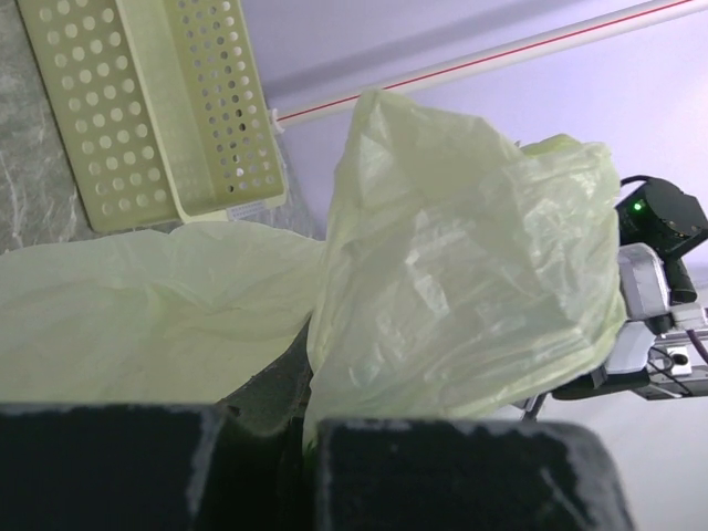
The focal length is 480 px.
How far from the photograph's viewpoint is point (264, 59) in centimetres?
75.1

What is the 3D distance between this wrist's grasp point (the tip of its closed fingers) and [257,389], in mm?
64

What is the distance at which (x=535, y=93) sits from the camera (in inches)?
28.68

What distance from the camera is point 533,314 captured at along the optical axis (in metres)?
0.08

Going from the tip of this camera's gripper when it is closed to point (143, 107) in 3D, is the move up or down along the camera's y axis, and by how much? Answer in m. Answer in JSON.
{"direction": "up", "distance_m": 0.122}

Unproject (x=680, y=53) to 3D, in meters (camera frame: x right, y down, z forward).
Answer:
(0.465, -0.301, 0.674)

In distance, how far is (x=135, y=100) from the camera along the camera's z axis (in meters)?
0.31

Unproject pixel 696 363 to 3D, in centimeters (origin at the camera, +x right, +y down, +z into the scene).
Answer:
(67.5, 19.3, 93.1)

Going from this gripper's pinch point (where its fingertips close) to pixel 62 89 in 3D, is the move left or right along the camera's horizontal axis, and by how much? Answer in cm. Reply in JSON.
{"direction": "left", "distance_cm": 19.5}

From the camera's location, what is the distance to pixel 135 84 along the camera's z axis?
31.1 centimetres

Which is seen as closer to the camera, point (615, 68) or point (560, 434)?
point (560, 434)

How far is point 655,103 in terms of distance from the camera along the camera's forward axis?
71.6cm

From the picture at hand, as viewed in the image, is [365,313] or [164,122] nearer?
[365,313]

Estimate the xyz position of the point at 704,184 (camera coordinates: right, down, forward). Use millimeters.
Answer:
(576, -134, 779)

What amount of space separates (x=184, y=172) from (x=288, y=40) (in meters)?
0.36

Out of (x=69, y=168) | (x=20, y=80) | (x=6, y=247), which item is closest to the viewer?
(x=6, y=247)

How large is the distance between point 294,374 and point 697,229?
1.303ft

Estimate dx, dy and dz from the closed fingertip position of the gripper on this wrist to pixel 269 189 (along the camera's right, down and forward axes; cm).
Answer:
(-8.5, -10.0, 36.7)

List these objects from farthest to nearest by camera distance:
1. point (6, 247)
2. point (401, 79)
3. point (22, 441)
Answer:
point (401, 79)
point (6, 247)
point (22, 441)

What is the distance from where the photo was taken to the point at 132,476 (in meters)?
0.03

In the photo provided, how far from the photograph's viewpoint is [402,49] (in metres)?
0.72

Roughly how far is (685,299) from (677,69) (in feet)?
1.47

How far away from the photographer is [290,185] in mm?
775

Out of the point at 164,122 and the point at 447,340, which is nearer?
the point at 447,340

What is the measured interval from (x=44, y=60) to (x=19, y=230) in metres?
0.12

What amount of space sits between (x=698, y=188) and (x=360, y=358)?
920mm

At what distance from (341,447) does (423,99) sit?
2.553ft
